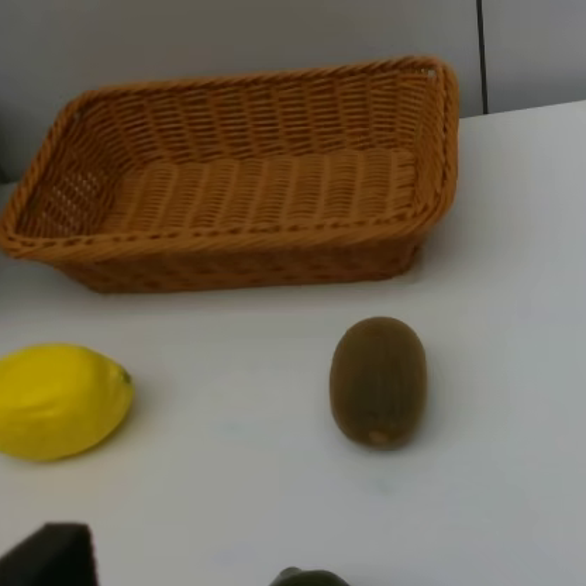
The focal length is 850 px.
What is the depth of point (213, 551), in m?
0.43
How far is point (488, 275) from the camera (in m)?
0.54
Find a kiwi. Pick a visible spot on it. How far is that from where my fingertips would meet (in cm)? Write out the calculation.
Where the fingertips would meet: at (399, 561), depth ~ 12.0 cm
Kiwi: at (376, 381), depth ~ 44.3 cm
Forward = object depth - fingertip depth = 44.3 - 12.0 = 32.3 cm
Right of the fingertips ~ 0.1 cm
Down from the fingertips ~ -1.1 cm
Straight-line distance = sqrt(forward**2 + right**2 + down**2) = sqrt(32.3**2 + 0.1**2 + (-1.1)**2) = 32.3 cm
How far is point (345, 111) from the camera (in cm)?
63.6
